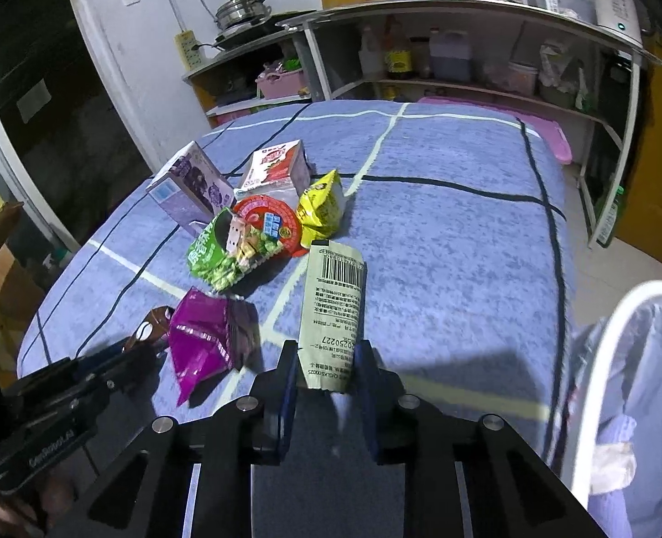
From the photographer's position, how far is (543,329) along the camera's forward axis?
4.35 inches

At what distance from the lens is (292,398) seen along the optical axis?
88 millimetres

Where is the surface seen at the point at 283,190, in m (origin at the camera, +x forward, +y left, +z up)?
(0.204, 0.036, 0.060)

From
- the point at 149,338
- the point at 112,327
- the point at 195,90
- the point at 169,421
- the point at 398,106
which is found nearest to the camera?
the point at 169,421

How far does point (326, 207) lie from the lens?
0.558 ft

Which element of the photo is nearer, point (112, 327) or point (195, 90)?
point (112, 327)

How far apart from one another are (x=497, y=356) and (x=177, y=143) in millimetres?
1484

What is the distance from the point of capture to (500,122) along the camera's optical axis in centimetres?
25.6

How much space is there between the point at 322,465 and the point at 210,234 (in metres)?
0.15

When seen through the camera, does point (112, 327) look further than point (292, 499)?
Yes

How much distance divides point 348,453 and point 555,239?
0.18 meters

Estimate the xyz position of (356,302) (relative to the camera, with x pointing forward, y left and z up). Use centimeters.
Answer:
(13.7, -1.3, -1.6)

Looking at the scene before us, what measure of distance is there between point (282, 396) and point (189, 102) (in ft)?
4.89

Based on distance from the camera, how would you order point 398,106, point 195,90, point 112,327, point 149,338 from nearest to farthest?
point 149,338 → point 112,327 → point 398,106 → point 195,90

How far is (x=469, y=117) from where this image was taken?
27.6 centimetres

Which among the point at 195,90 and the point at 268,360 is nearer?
the point at 268,360

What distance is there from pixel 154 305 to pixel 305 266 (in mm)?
130

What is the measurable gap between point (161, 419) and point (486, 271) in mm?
164

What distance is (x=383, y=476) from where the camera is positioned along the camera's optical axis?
0.09 meters

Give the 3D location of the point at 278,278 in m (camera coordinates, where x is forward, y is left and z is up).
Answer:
(0.178, 0.034, -0.006)

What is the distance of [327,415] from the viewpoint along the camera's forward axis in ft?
0.38

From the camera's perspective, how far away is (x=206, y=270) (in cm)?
17.0

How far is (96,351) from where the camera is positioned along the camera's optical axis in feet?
0.57
